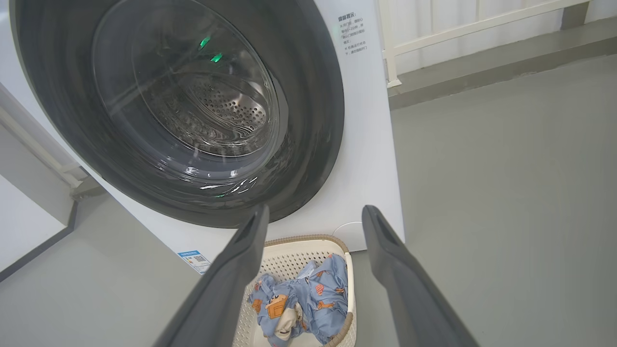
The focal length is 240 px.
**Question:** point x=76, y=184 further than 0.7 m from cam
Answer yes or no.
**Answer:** yes

